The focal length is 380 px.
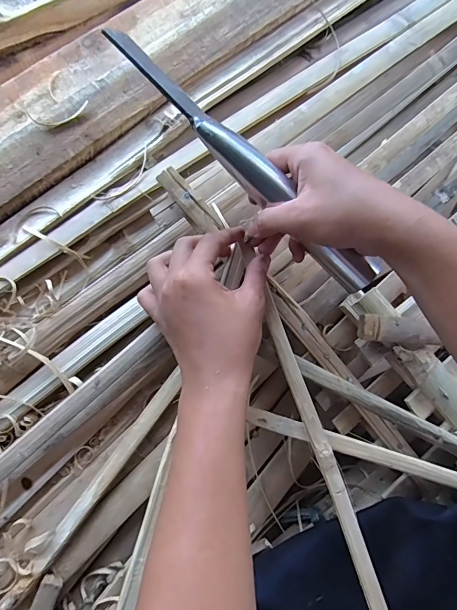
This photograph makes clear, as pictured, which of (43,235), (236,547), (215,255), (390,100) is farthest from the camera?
(390,100)

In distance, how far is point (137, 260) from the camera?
1.215 feet

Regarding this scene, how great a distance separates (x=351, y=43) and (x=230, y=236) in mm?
299

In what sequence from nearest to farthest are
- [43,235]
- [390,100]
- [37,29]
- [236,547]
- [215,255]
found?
[236,547], [215,255], [43,235], [390,100], [37,29]

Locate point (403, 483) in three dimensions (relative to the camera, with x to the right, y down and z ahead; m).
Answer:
(0.168, 0.171, 0.368)

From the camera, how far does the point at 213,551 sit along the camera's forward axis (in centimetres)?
22.8

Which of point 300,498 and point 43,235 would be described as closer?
point 43,235

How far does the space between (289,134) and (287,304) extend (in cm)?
16.7

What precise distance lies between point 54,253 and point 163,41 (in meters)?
0.244

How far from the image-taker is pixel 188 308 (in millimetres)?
278

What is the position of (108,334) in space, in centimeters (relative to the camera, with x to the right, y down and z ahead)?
(-11.2, 2.8, 36.0)

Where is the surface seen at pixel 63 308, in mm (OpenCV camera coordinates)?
(-152, 4, 353)

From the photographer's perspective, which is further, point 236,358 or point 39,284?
point 39,284

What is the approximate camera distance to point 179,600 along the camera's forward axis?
0.208m

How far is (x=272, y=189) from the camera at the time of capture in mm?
294

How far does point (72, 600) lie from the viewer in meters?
0.345

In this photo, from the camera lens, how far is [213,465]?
0.803ft

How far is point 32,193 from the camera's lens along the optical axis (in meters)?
0.366

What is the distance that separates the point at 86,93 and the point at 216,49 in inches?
5.52

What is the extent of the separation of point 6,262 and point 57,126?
136 mm

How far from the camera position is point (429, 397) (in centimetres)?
34.8

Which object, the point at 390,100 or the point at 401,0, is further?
the point at 401,0

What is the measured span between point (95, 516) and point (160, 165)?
335 mm
